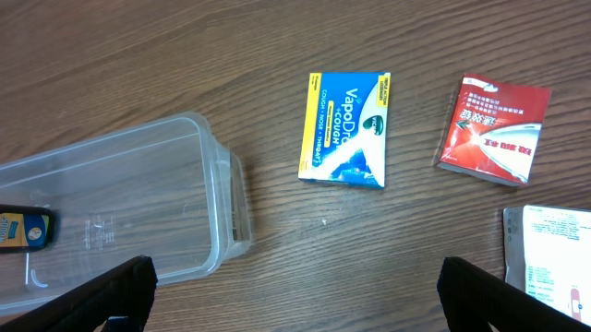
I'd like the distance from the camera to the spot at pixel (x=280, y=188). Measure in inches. It's roughly 12.6 in from the lens.
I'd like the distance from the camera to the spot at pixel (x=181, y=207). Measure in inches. It's roughly 13.4 in from the lens.
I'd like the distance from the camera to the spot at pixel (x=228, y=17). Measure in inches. It's roughly 15.2 in from the lens.
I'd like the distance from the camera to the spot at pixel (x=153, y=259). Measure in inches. It's roughly 13.2 in from the lens.
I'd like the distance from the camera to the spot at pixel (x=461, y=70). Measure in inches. It's roughly 11.9 in from the lens.
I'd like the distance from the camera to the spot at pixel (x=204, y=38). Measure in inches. It's roughly 15.2 in from the lens.
